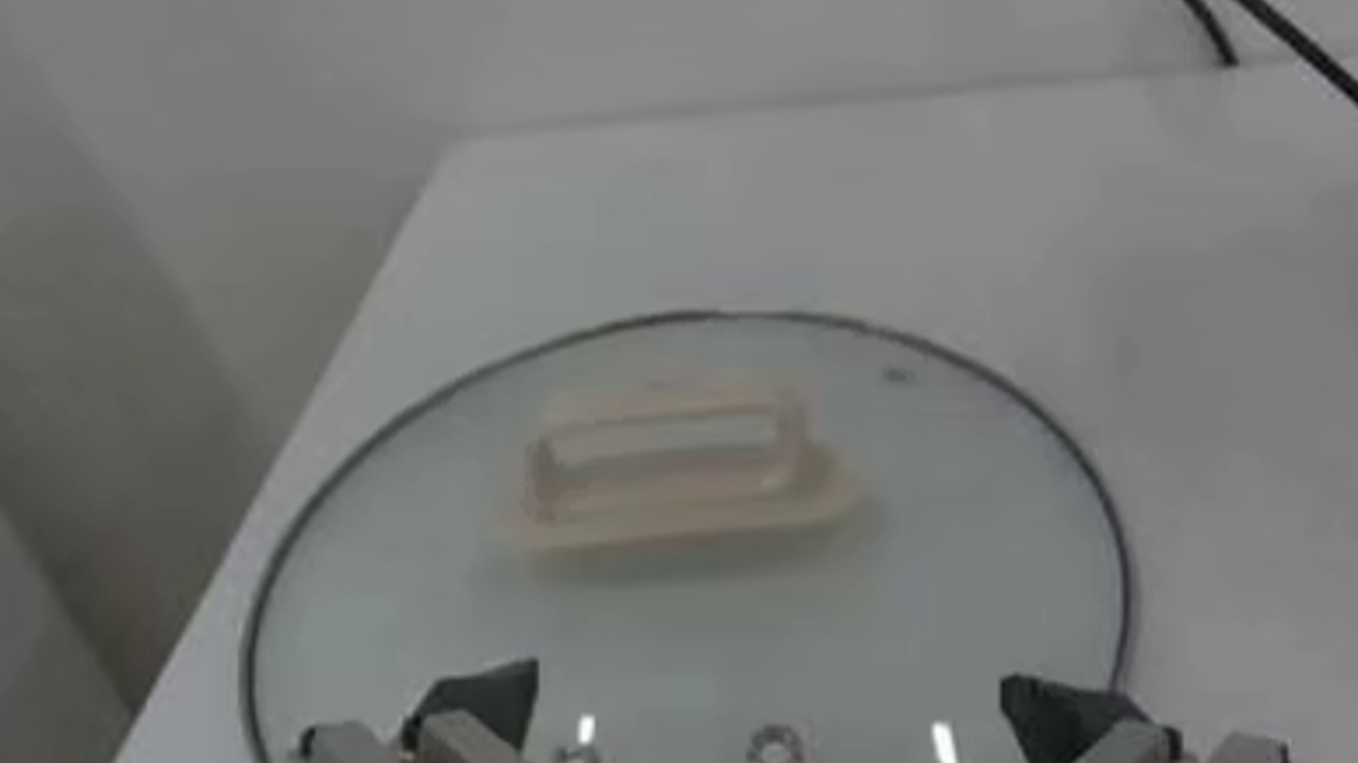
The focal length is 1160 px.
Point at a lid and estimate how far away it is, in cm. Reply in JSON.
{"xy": [789, 652], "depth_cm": 34.1}
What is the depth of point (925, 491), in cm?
39.4
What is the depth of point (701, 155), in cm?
62.6
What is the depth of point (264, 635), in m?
0.369
